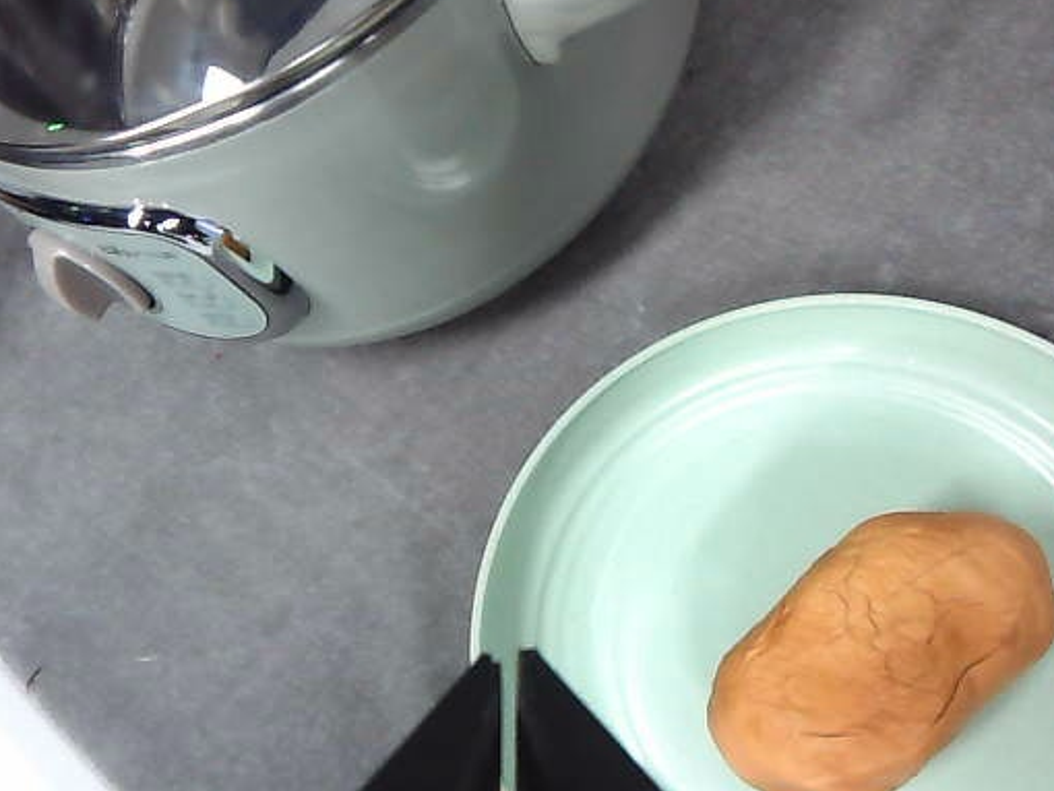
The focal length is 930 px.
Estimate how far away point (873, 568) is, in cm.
22.2
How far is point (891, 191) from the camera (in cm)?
30.4
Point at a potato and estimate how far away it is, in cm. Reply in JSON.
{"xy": [922, 612], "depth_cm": 21.5}
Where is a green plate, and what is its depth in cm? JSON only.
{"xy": [780, 422], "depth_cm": 28.9}
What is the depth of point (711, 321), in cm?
28.2
